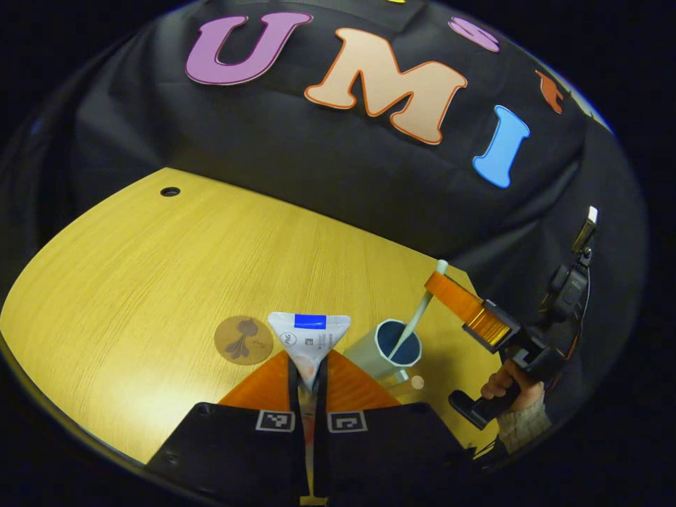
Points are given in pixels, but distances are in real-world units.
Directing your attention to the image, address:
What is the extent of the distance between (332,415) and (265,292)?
0.31 m

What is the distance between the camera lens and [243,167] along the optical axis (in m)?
0.52

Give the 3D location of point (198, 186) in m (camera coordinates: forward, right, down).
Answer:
(0.517, -0.383, -0.219)

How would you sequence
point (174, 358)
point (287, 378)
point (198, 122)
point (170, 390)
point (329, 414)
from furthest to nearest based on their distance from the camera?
point (198, 122), point (174, 358), point (170, 390), point (287, 378), point (329, 414)

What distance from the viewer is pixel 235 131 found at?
44.4 centimetres

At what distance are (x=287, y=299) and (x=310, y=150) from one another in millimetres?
398

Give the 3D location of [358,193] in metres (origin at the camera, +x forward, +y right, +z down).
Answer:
(0.579, 0.056, -0.181)

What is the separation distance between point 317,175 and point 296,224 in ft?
0.51

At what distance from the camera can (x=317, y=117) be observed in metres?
0.43

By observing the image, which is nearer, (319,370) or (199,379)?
(319,370)

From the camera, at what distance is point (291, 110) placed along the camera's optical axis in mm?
417

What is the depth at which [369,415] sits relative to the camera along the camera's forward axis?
0.07 meters

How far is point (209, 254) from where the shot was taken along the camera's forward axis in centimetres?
36.3

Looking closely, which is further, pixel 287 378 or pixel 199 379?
pixel 199 379

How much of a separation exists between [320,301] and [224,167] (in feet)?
1.55

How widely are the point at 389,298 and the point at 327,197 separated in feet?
1.10

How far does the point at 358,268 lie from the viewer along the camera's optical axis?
0.51m

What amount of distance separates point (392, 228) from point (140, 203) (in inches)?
27.19

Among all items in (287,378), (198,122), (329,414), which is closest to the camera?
(329,414)

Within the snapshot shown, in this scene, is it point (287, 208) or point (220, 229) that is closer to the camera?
point (220, 229)

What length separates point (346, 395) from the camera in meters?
0.08

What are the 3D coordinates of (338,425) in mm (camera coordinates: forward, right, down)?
(58, 3, 70)

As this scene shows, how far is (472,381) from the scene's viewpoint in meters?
0.35
